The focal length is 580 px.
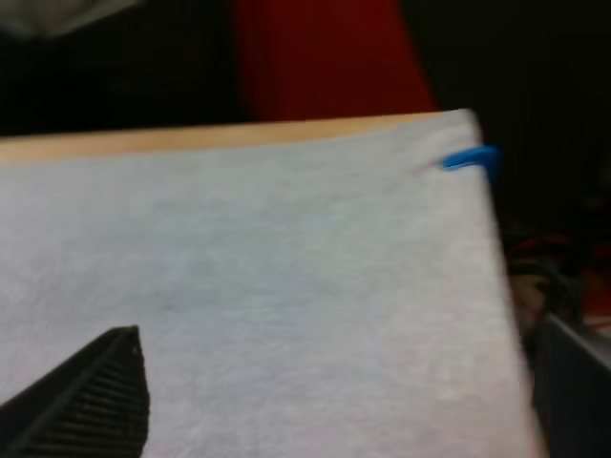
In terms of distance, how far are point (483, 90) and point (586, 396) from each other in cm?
85.9

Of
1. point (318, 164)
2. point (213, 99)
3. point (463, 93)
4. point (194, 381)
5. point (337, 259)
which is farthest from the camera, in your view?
point (463, 93)

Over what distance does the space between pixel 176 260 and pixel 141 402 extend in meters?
0.465

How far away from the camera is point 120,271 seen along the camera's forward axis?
21.85 inches

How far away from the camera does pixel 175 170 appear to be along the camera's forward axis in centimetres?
62.8

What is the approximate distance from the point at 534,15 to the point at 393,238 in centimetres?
47.2

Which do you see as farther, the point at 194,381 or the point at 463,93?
the point at 463,93

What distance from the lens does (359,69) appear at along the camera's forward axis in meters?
0.900

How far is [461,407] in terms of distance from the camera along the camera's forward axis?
1.487ft

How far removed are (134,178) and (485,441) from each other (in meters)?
0.429

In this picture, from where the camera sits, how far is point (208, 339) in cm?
50.6

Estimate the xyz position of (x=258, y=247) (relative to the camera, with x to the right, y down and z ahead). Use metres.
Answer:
(-0.052, 0.009, 0.560)

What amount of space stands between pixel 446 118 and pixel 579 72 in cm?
33.7

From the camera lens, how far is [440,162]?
0.605 meters

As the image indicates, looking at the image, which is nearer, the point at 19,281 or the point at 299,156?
the point at 19,281

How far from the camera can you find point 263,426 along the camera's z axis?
45.8 centimetres

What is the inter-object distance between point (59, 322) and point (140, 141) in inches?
9.03

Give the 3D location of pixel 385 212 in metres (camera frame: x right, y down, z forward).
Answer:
(0.072, -0.025, 0.573)

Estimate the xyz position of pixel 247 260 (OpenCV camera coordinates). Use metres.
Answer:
(-0.061, 0.021, 0.551)

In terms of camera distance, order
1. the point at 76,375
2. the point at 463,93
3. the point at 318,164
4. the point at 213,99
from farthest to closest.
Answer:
the point at 463,93, the point at 213,99, the point at 318,164, the point at 76,375

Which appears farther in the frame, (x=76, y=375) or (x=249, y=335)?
(x=249, y=335)

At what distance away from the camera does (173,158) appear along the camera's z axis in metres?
0.638

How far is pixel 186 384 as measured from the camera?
0.484 m
